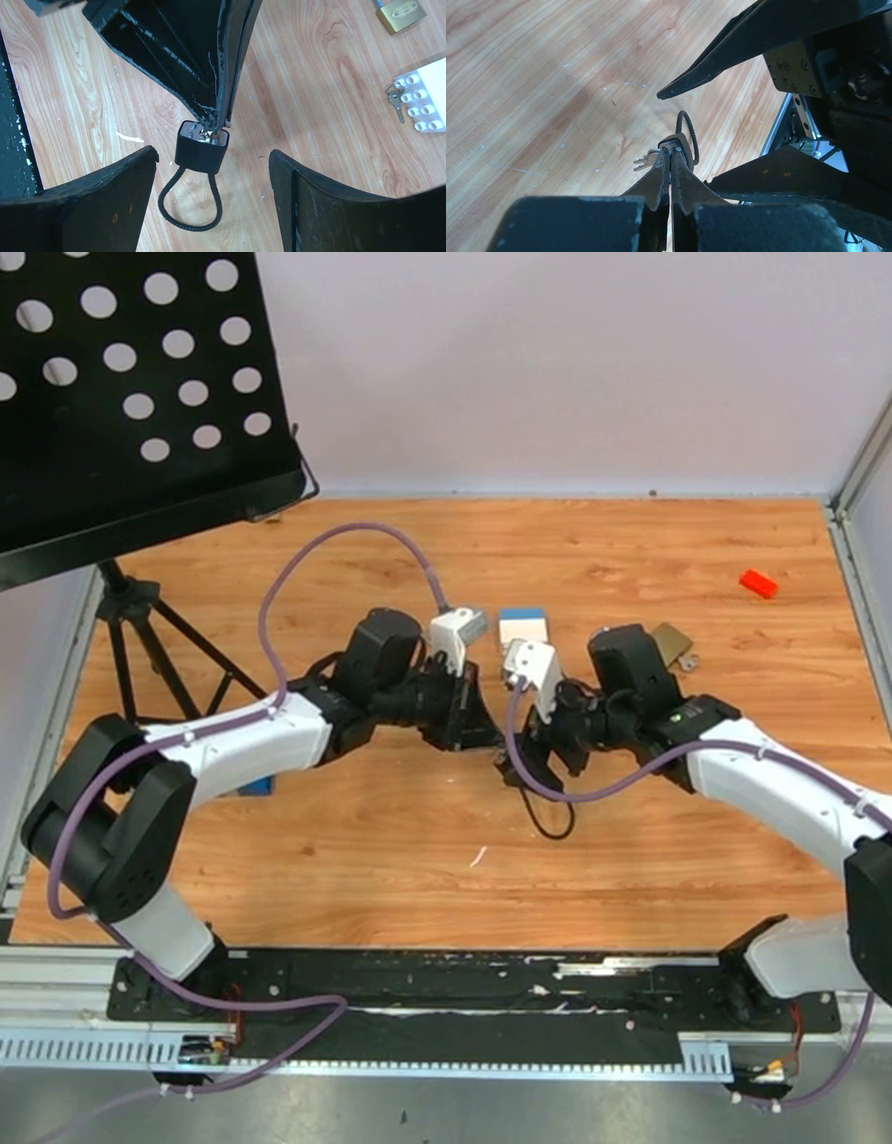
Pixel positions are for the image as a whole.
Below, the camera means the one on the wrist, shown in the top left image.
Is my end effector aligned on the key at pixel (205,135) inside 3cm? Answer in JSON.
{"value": true}
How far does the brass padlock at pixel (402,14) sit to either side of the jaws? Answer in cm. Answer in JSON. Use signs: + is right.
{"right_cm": 19.6}
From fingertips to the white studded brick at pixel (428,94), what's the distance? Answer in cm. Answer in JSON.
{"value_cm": 21.4}
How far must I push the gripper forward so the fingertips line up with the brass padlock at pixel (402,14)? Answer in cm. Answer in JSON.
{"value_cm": 15.8}
